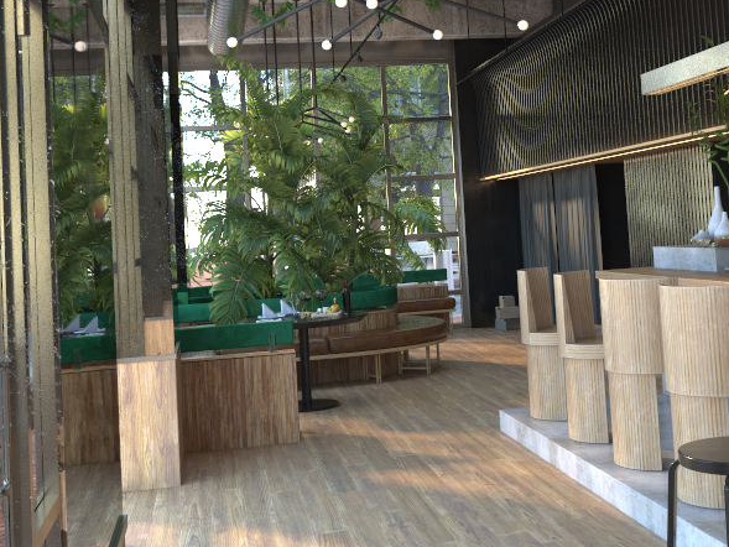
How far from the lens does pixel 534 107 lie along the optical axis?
12.6 m

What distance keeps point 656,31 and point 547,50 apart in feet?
9.92

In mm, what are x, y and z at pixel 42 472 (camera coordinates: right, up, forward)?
(-512, -314, 1856)

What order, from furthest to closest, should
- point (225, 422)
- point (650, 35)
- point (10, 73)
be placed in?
point (650, 35), point (225, 422), point (10, 73)

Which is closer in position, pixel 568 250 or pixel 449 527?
pixel 449 527

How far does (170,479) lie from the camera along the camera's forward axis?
6809 mm

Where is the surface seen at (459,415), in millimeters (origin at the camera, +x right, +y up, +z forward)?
(734, -1069, 8496)

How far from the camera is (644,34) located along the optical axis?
30.0 ft

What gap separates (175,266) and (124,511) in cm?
181

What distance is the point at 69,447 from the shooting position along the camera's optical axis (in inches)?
76.0

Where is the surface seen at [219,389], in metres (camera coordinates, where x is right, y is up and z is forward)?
(-0.99, -0.79, 7.83)

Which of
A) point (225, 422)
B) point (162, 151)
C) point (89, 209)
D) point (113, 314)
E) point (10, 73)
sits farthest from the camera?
point (225, 422)

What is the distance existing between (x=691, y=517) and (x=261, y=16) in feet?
22.7

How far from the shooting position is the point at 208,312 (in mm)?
10652

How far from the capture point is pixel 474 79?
15022mm

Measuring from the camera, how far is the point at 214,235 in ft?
35.2

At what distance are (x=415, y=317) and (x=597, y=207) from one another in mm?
2342

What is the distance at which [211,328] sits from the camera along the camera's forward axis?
25.7 feet

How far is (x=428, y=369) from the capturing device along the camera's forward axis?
35.8 ft

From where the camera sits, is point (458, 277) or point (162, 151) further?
point (458, 277)

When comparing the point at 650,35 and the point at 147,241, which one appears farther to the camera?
the point at 650,35

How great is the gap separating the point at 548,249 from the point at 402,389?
14.5ft

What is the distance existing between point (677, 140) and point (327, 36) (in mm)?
6509
